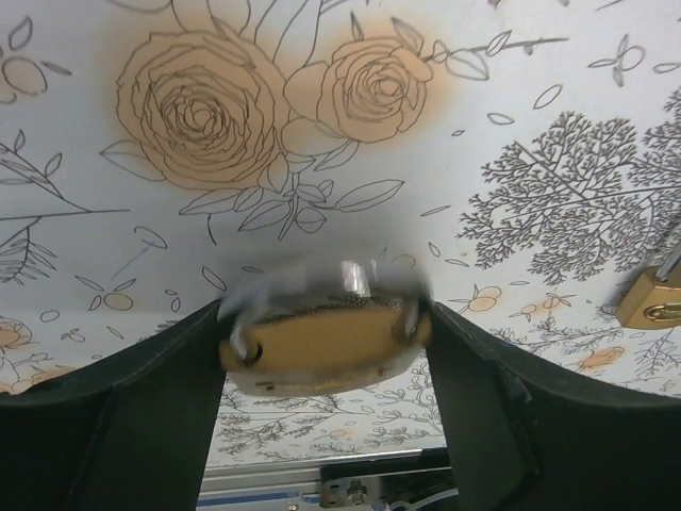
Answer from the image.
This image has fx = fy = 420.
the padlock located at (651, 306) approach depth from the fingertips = 0.007 m
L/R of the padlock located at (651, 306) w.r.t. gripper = Right
